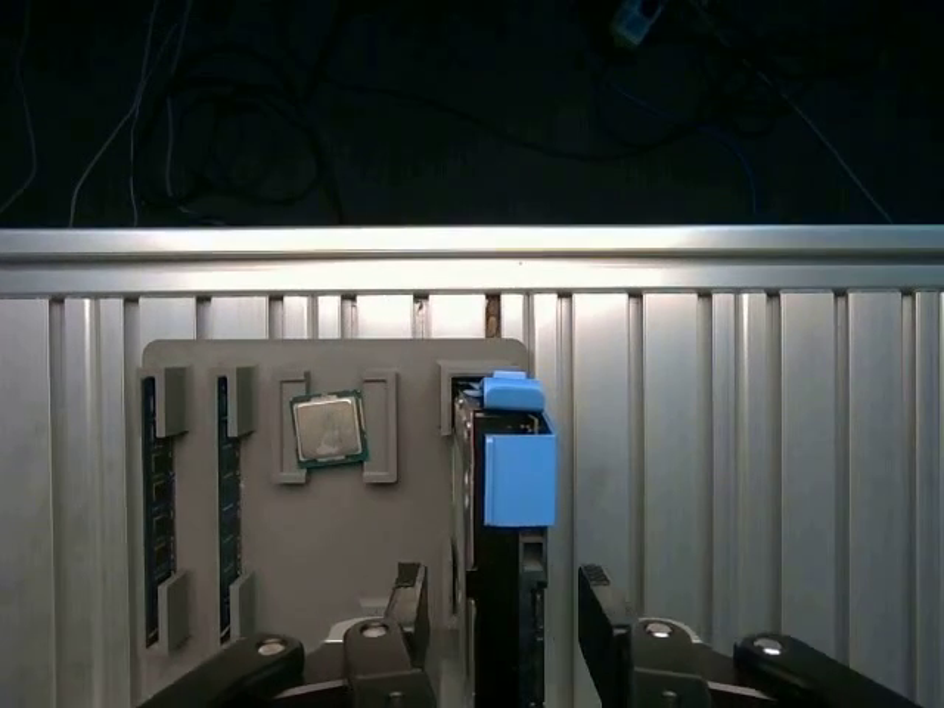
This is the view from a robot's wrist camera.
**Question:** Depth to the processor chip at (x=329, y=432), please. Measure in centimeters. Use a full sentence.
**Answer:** Looking through the camera, the processor chip at (x=329, y=432) is about 30.2 cm away.

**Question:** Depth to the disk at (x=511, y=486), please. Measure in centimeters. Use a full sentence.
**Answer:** Looking through the camera, the disk at (x=511, y=486) is about 16.5 cm away.

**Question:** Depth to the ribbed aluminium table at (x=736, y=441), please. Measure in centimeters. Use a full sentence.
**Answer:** Looking through the camera, the ribbed aluminium table at (x=736, y=441) is about 33.0 cm away.

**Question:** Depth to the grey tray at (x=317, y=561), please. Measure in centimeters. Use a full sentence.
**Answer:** Looking through the camera, the grey tray at (x=317, y=561) is about 31.5 cm away.

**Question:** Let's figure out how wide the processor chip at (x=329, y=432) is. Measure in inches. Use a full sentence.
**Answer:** The processor chip at (x=329, y=432) has a width of 1.4 in.

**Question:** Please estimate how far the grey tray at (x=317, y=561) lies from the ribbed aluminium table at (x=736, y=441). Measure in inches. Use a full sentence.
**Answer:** The segment joining the grey tray at (x=317, y=561) and the ribbed aluminium table at (x=736, y=441) has a length of 9.6 in.

